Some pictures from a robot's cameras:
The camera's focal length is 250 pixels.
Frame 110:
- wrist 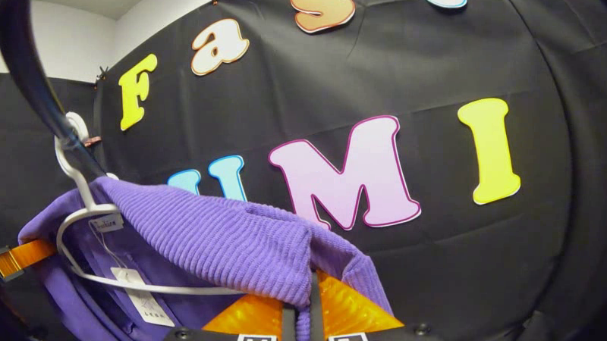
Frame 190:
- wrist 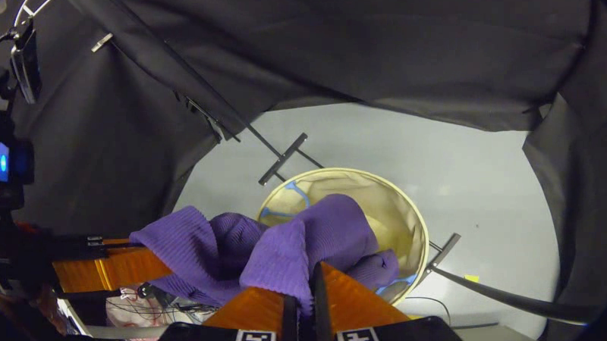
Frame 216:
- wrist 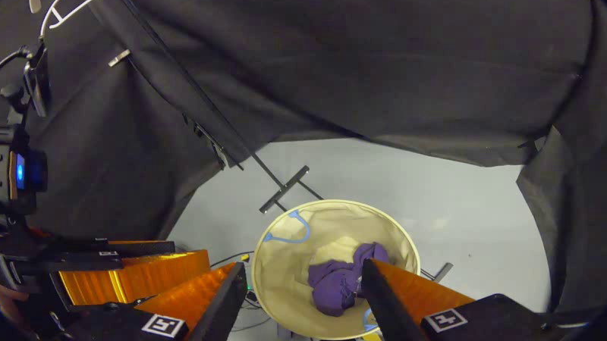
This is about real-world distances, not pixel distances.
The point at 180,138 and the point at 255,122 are 409 millimetres apart.
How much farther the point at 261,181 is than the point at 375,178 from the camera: 133 millimetres.
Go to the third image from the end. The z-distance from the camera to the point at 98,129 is 828 millimetres.
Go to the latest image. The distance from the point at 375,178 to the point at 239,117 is 572 millimetres.
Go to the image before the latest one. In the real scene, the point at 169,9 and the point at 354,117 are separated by 779 millimetres, point to point.
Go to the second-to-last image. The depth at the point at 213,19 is 522 millimetres.
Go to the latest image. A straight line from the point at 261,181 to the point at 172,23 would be 777 millimetres long.
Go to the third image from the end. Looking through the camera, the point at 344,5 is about 570 millimetres away.
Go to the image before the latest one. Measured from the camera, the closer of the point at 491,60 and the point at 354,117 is the point at 491,60.
